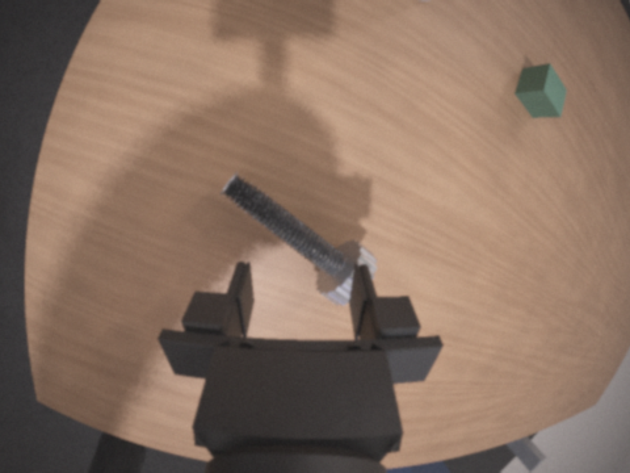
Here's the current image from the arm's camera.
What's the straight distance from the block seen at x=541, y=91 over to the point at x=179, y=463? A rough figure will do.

2003 mm

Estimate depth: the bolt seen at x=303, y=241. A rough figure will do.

155 mm

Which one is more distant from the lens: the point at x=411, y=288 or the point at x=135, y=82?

The point at x=411, y=288

